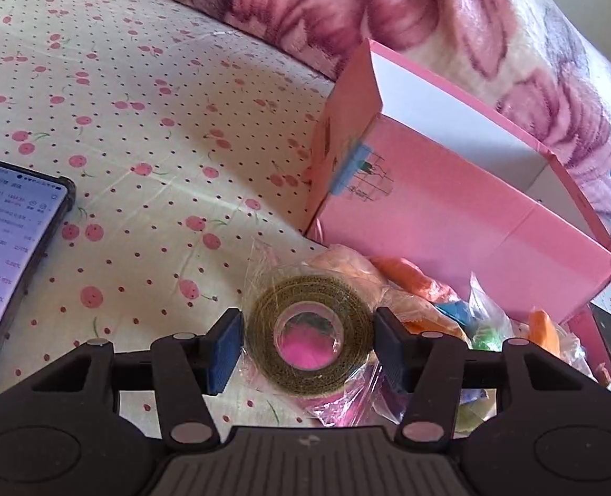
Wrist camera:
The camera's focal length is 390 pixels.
need distance the point at column 491, row 211 to the tape roll at column 310, row 333
17.0cm

What's the front-to-back distance from the tape roll at column 310, row 333 to the point at column 491, row 211, relative to the camera?
10.4cm

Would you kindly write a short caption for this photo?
A black gripper holds a plastic-wrapped roll beside an open pink box.

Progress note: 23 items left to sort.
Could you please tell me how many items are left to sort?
23 items

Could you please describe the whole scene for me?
A black gripper holds a brownish-gold ring-shaped roll in clear plastic above a pale sheet with a pink cherry-like print. Behind it are an open pink box and a pile of colourful plastic-wrapped items, with part of a phone at the left edge. A fluffy fabric with a pink and purple floral pattern lies in the background.

Give the 3D distance separating the pink box at column 459, row 208 and the cherry-print sheet at column 111, row 93.
29.6cm

